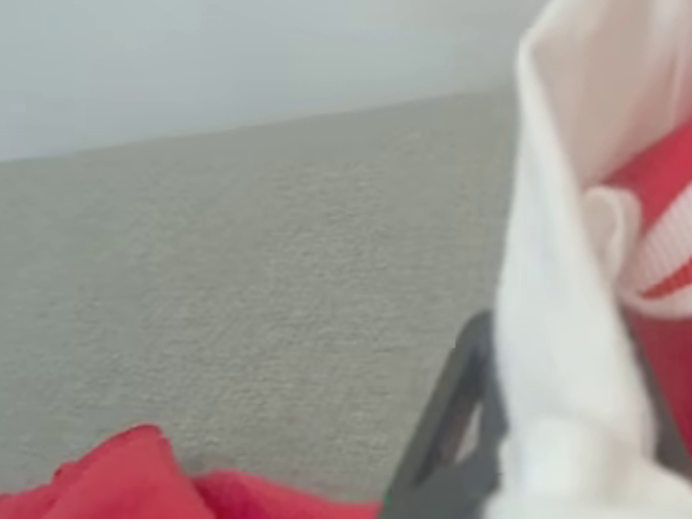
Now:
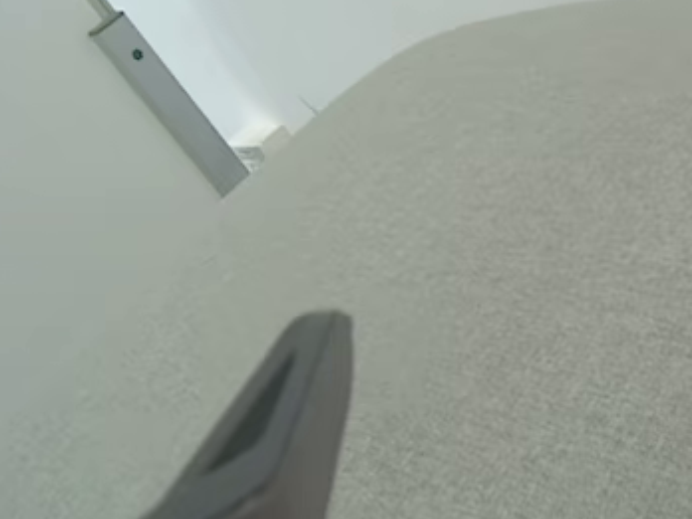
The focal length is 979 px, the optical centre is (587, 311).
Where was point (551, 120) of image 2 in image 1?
out of view
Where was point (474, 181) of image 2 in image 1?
out of view
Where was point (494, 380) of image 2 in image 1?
out of view
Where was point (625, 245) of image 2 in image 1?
out of view
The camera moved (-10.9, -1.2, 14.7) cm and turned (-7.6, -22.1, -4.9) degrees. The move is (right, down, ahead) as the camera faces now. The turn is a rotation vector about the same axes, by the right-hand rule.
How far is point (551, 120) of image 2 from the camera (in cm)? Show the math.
In image 1: out of view, so can't triangulate
Depth by eye: about 38.8 cm
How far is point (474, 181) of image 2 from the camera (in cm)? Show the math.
In image 1: out of view, so can't triangulate
Depth by eye: about 37.9 cm
